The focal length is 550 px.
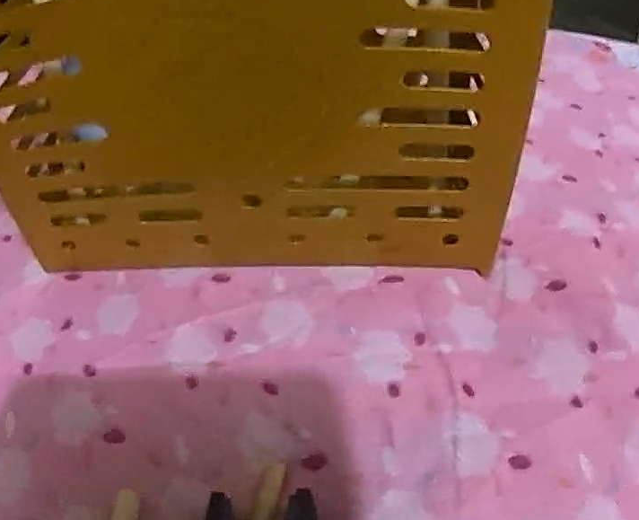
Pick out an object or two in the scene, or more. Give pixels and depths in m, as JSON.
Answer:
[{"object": "yellow slotted utensil holder", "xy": [246, 70], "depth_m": 0.124}]

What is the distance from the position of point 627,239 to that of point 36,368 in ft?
0.657

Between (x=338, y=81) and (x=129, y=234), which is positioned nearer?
(x=338, y=81)

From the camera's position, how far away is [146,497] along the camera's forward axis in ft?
0.392

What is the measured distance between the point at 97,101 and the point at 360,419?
0.104 metres

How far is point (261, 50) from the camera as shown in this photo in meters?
0.120

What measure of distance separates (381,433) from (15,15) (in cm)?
13.5

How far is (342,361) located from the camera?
14.6cm

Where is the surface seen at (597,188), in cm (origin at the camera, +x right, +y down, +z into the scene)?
(10.8, -3.2, 19.5)

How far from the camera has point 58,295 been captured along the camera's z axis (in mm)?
166

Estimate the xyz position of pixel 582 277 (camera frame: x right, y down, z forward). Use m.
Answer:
(0.084, 0.003, 0.164)

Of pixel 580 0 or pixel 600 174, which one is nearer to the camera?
pixel 600 174

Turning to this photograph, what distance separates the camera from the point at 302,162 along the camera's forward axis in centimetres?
14.4

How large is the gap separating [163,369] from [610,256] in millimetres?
148

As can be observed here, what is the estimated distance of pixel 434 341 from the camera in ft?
0.490

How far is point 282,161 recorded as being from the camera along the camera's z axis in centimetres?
14.3

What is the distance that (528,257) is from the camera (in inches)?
6.70

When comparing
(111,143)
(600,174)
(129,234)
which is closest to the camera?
(111,143)
